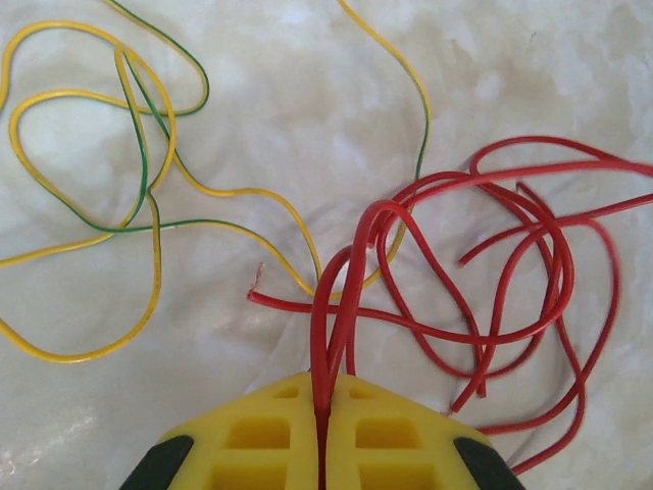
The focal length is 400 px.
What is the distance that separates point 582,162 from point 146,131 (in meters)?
0.196

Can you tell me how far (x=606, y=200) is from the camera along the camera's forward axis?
0.201 metres

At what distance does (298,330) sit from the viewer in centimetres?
14.4

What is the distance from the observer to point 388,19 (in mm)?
168

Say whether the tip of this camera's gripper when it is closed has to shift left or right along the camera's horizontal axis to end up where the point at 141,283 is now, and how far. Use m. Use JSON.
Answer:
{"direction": "left", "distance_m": 0.058}

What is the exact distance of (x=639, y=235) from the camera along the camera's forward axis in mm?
206

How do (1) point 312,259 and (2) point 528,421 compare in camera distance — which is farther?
(2) point 528,421

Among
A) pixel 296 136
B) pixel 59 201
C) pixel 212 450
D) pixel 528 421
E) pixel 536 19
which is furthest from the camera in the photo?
pixel 536 19

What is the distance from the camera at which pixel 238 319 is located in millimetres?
137

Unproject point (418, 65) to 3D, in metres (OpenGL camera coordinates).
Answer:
(0.042, 0.078, -0.171)

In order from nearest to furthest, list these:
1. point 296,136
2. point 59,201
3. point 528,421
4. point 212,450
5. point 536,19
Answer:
point 212,450, point 59,201, point 296,136, point 528,421, point 536,19

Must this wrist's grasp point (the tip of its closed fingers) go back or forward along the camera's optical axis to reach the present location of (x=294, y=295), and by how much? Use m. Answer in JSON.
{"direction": "forward", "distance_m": 0.050}

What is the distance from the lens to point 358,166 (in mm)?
157

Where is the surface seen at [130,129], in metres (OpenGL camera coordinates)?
(-0.063, 0.039, -0.131)

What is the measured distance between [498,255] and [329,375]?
5.09 inches

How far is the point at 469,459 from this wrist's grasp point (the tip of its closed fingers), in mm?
41

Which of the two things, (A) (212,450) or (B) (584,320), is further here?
(B) (584,320)

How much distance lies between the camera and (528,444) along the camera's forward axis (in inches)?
6.75

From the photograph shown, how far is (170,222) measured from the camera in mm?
133

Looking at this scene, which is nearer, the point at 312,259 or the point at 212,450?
the point at 212,450

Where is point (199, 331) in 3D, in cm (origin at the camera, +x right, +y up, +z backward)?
(-4.0, -2.7, -13.3)

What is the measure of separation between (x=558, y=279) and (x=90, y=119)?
199mm

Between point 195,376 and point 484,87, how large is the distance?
0.561 ft

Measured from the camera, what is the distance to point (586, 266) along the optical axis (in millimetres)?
192

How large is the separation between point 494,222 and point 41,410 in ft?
0.590

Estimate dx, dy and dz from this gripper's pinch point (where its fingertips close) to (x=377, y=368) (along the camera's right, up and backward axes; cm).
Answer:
(2.1, -1.1, -5.8)
